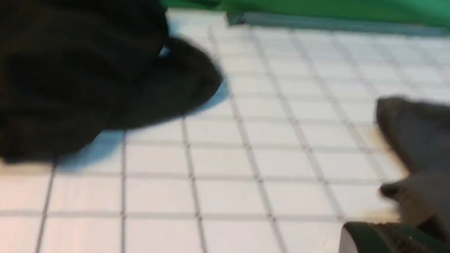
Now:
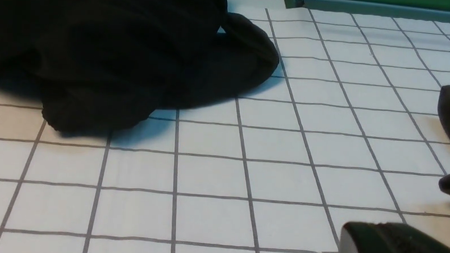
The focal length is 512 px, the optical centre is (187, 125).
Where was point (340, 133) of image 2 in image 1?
[284, 146]
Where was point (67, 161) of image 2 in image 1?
[12, 188]
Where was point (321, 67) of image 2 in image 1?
[265, 81]
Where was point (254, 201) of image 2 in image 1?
[203, 220]
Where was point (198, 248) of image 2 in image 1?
out of view
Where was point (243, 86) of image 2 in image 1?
[189, 104]
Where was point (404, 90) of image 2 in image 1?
[343, 100]
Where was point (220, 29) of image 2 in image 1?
[163, 51]
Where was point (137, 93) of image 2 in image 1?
[81, 116]
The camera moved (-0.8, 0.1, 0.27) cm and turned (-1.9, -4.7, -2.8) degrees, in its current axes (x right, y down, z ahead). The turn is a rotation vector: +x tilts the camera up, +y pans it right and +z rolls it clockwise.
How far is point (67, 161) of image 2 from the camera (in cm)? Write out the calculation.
Match in image 1: (12, 188)
Lens distortion: small
Without the rotation = (12, 188) rotated by (1.9, 4.7, 2.8) degrees = (56, 162)
Disparity in x = 56 - 67 = -11 px
Pixels from centre = 56 - 187 = -131 px
Depth = (focal length * move right - pixels from centre * move ahead) / disparity = (512 * (-0.8) - (-131) * 0.27) / (-11) = (-409.6 - (-35.37)) / (-11) = -374.23 / (-11) = 34.0 cm
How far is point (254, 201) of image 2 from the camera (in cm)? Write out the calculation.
Match in image 1: (203, 220)
Lens distortion: small
Without the rotation = (203, 220) rotated by (1.9, 4.7, 2.8) degrees = (241, 205)
Disparity in x = 241 - 254 = -13 px
Pixels from centre = 241 - 187 = 54 px
Depth = (focal length * move right - pixels from centre * move ahead) / disparity = (512 * (-0.8) - 54 * 0.27) / (-13) = (-409.6 - 14.58) / (-13) = -424.18 / (-13) = 32.6 cm
